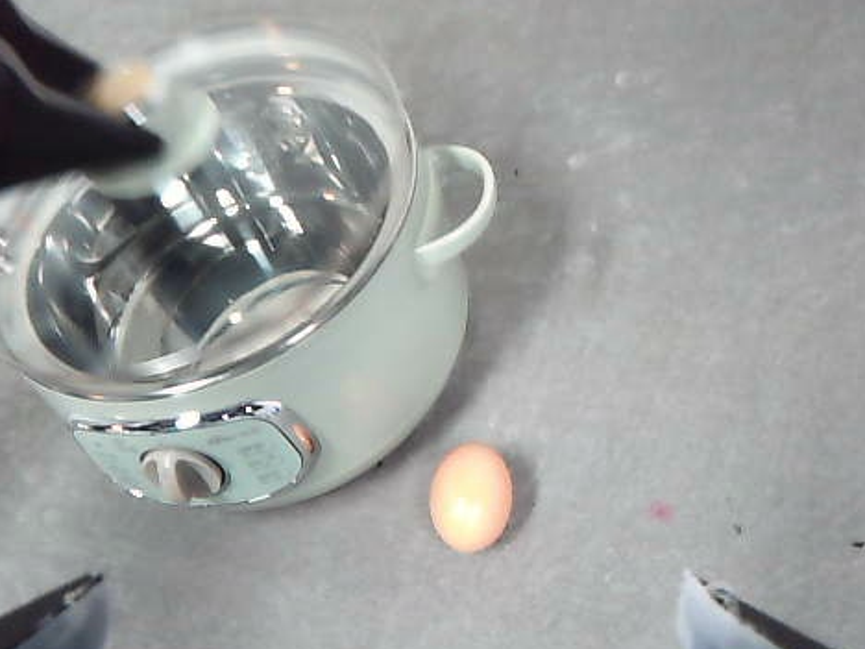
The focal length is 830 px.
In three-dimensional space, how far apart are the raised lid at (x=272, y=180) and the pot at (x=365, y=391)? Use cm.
17 cm
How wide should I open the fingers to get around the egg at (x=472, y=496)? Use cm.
4 cm
